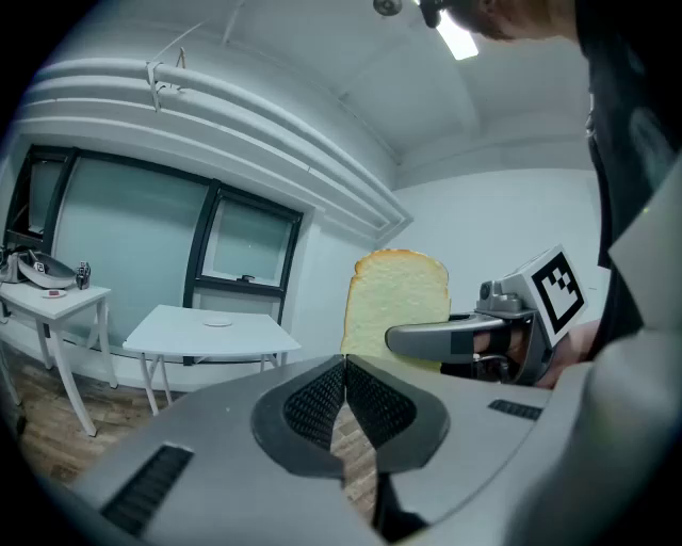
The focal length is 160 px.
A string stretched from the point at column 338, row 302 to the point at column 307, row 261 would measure 2.0 ft.
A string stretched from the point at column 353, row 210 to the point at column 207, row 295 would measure 5.9 ft.
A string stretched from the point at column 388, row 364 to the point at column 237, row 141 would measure 5.2 ft.
